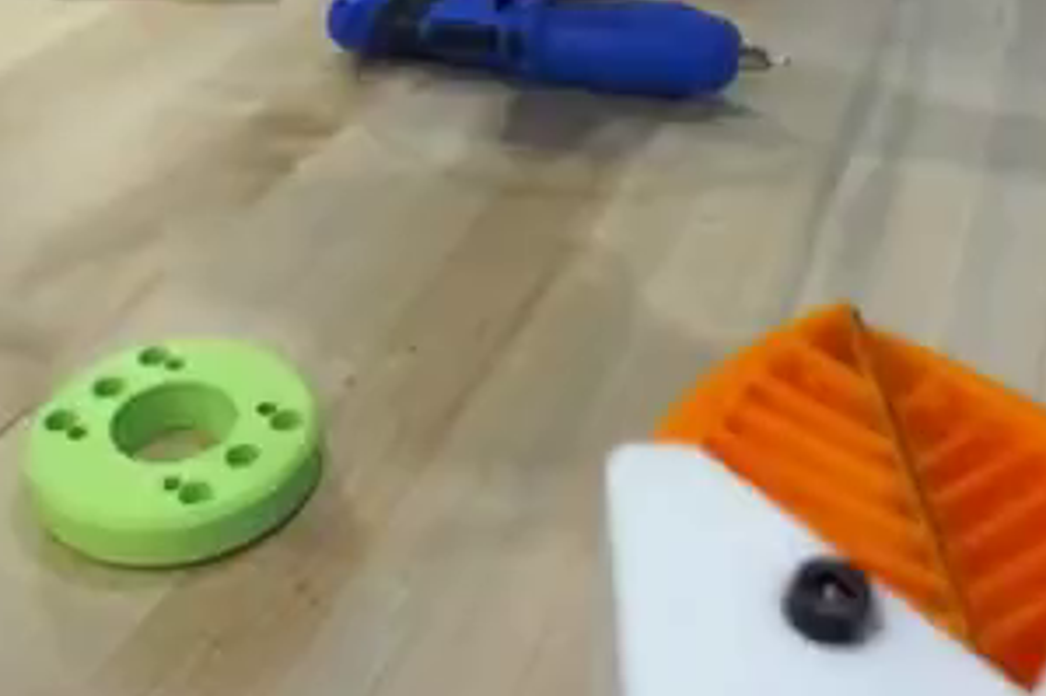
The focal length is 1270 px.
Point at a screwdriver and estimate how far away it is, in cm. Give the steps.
Location: (638, 47)
Edge pixels: (329, 16), (771, 60)
Size in pixels = sqrt((771 - 329)^2 + (60 - 16)^2) = 444 px
Physical size: about 22.8 cm
Depth = focal length * physical size / size in pixels = 1270 * 22.8 / 444 = 65.2 cm
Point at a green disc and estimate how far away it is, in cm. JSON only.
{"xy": [180, 431], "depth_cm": 41.5}
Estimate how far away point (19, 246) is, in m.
0.51
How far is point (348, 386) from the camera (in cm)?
44.1
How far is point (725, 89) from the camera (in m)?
0.63
